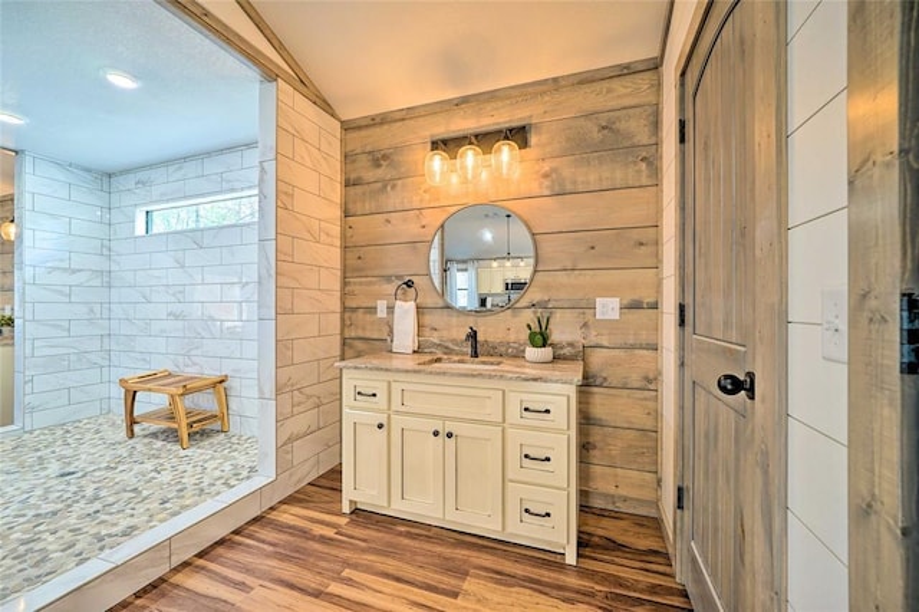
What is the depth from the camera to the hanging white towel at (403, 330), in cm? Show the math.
Opposite edges: (405, 300), (405, 353)
Physical size parallel to the image plane ≈ 35.3 cm
Size in pixels = 353 - 300 = 53 px
Focal length ≈ 370 px
Distance from the camera = focal length × physical size / size in pixels = 370 × 35.3 / 53 = 246.4 cm
